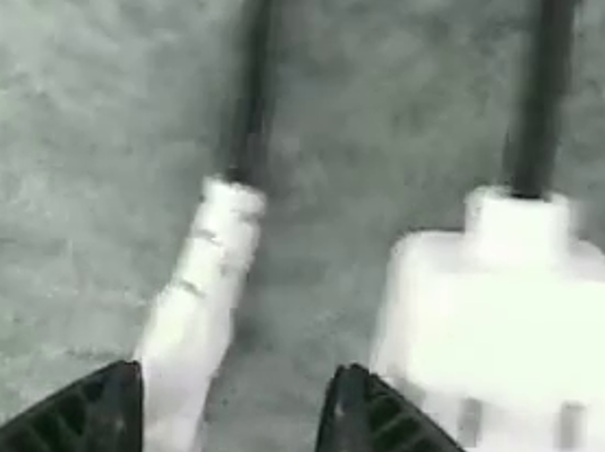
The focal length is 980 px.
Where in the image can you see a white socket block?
(518, 350)

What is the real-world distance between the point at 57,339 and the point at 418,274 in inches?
2.03

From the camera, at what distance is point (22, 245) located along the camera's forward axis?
13.2 centimetres

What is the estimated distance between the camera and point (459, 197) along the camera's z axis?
133mm

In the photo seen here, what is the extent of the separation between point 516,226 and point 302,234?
2.8cm

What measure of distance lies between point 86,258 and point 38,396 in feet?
0.076

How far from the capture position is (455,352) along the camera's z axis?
124 millimetres

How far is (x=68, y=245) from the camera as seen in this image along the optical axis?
133 millimetres

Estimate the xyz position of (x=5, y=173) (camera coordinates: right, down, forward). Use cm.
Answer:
(-4.0, -0.7, 12.9)

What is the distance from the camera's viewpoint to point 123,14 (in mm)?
122

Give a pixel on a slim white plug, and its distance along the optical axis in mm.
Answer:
(184, 328), 126 mm

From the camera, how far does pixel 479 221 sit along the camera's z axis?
0.126 meters

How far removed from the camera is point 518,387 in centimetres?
12.4

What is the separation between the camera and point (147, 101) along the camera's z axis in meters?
0.126

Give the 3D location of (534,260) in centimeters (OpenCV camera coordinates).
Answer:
(2.8, 0.4, 12.4)

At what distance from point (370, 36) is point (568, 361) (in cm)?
4.7
